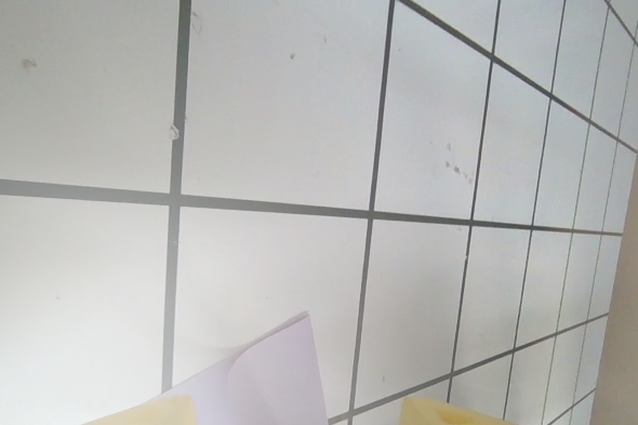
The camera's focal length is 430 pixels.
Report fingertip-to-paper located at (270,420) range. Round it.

approximately 9 centimeters

